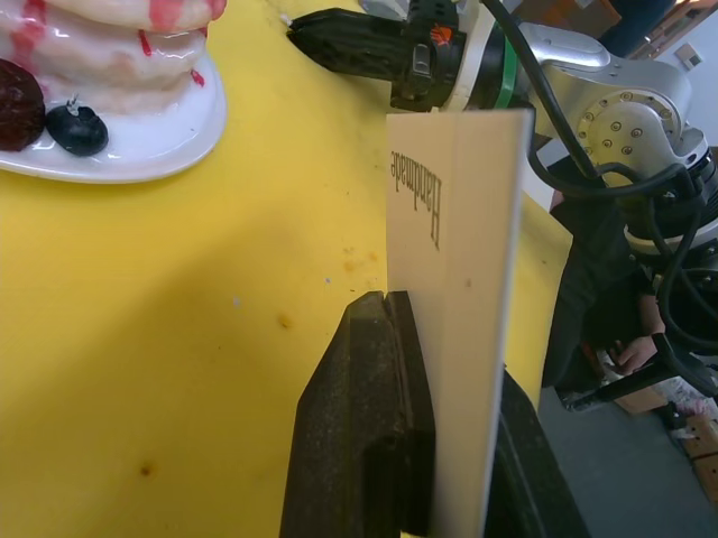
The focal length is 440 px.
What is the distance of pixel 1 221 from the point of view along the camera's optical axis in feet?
0.349

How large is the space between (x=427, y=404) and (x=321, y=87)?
0.752ft

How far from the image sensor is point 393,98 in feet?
0.908

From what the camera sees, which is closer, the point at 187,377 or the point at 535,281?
the point at 187,377

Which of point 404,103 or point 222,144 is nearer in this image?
point 222,144

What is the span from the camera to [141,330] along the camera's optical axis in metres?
0.113

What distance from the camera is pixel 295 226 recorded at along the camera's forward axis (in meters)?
0.175

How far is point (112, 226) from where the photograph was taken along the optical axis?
4.92 inches

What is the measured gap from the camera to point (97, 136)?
11.6 cm

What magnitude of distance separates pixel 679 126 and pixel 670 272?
0.092 m

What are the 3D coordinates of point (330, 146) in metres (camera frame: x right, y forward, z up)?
(-0.016, 0.224, 0.062)

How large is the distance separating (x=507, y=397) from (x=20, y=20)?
12.9cm

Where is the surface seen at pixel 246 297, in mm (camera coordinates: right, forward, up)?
(-37, 141, -9)

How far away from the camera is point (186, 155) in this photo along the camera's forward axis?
145 mm

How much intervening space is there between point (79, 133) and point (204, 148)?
0.044 m

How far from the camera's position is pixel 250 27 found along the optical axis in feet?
0.783

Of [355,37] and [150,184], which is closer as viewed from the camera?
[150,184]

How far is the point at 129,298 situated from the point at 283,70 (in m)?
0.167

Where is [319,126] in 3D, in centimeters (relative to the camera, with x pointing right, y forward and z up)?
(-2.2, 22.7, 7.3)

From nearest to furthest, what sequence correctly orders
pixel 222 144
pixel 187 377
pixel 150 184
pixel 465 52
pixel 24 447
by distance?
1. pixel 24 447
2. pixel 187 377
3. pixel 150 184
4. pixel 222 144
5. pixel 465 52

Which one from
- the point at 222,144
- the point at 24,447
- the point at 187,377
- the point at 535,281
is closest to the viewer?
the point at 24,447

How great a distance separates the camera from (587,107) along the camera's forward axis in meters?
0.253
